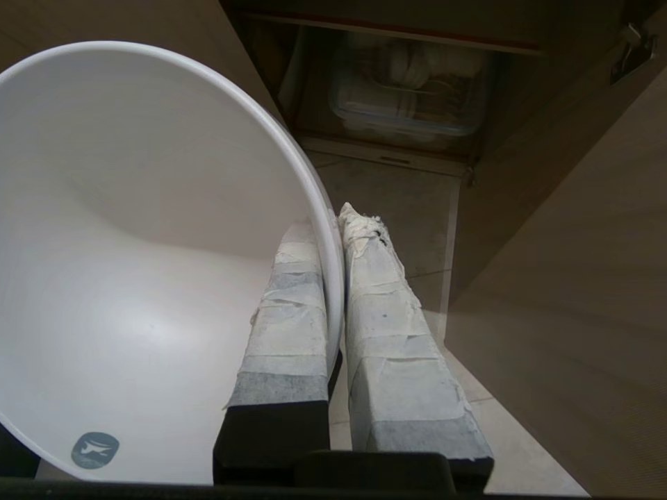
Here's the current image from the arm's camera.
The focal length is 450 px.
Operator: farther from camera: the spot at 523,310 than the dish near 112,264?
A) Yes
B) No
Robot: A) Yes
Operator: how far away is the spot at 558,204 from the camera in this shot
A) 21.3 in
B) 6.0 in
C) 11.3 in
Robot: A) 21.3 in
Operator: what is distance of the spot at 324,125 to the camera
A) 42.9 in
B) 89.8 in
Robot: A) 42.9 in
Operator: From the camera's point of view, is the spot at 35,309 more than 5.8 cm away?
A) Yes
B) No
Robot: A) Yes
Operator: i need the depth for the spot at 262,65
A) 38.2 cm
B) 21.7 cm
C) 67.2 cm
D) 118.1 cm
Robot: C) 67.2 cm
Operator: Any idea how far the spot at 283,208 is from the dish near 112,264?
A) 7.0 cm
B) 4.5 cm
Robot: A) 7.0 cm
